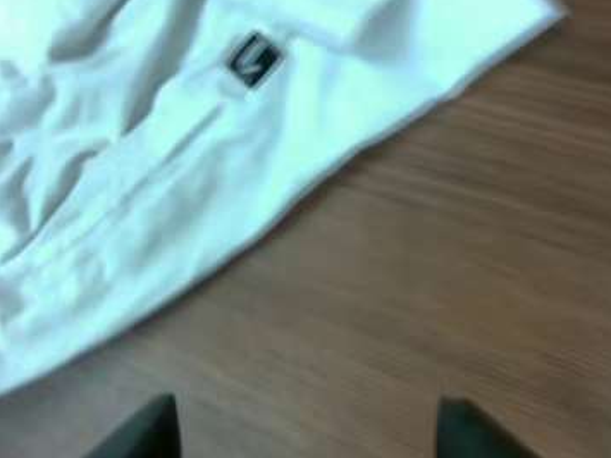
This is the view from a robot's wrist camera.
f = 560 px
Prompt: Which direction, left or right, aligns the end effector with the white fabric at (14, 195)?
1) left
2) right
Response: 1

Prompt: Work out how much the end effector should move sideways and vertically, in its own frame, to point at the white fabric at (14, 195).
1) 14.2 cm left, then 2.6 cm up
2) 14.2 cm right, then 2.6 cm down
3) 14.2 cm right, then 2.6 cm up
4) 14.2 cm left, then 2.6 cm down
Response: 4

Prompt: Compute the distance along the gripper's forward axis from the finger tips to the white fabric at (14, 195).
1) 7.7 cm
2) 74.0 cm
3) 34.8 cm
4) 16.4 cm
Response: 4

